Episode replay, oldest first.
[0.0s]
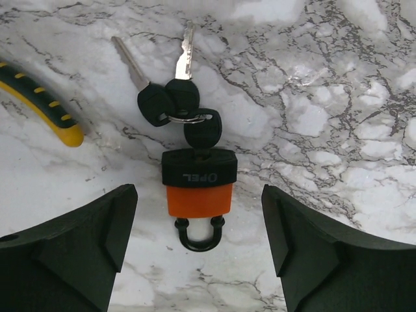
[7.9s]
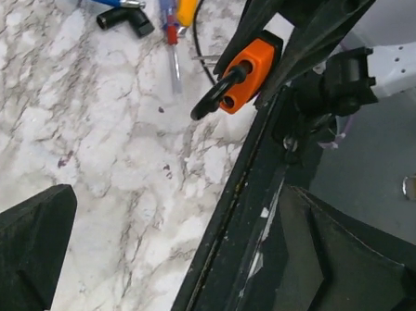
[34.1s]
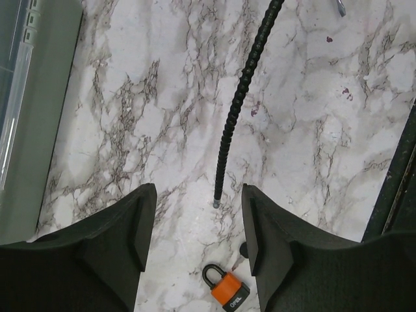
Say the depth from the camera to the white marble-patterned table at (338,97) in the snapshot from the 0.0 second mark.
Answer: Estimated at 166 mm.
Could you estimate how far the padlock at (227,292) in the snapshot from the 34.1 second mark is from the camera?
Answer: 370 mm or so.
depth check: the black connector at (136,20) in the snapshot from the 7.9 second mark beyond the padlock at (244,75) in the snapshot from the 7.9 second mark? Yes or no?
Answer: yes
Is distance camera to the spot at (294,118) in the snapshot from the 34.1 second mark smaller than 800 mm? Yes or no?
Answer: yes
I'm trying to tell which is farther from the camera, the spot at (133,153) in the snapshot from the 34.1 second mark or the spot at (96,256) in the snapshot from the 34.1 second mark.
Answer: Probably the spot at (133,153) in the snapshot from the 34.1 second mark.
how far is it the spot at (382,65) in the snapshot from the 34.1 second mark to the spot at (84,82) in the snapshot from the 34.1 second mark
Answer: Around 456 mm, point to point.
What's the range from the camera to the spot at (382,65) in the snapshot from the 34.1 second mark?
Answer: It's 362 mm away.
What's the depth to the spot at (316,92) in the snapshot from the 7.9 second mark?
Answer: It's 597 mm away.
